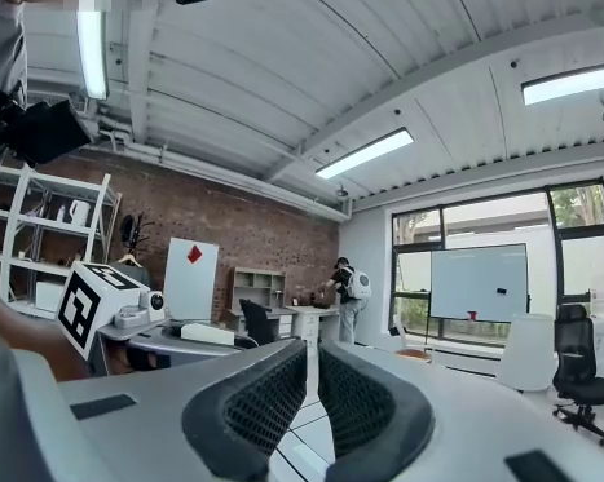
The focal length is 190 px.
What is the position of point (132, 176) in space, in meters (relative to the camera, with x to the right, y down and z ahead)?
(-2.294, -0.884, 2.103)

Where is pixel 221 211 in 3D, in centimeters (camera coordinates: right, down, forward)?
(-122.9, -45.8, 286.0)

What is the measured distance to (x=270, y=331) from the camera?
172.5cm

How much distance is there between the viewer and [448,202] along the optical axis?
9.290ft

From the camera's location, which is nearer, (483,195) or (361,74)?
(361,74)

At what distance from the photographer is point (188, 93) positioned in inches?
63.37

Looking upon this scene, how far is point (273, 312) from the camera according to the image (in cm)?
284.8

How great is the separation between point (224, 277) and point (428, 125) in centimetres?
331.8

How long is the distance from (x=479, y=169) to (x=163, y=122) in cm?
439.2

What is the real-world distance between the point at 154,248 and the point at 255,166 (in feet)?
6.391

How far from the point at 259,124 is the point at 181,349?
2.514 meters

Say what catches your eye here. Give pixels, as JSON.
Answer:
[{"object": "windows", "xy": [542, 248]}]

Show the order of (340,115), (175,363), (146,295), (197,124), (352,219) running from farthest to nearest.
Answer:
1. (352,219)
2. (197,124)
3. (340,115)
4. (146,295)
5. (175,363)

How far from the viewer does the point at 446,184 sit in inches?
101.34

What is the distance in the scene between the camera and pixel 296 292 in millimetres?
3563

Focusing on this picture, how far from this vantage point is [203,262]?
2.055m

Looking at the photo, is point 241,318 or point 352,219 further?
point 352,219

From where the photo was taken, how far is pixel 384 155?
2.470 metres
